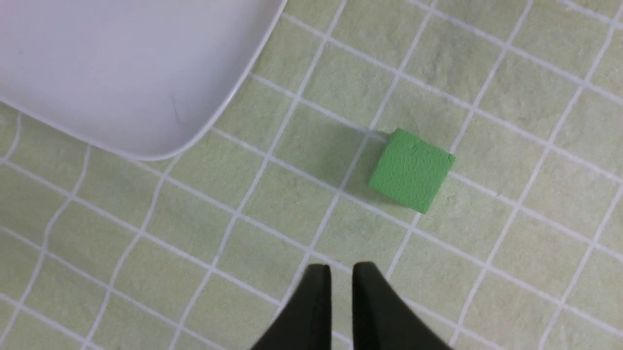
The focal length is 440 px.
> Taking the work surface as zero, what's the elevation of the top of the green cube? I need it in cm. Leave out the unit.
3.5
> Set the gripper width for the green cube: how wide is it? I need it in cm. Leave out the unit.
3.4
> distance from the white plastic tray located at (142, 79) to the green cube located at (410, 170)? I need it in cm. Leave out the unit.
17.0
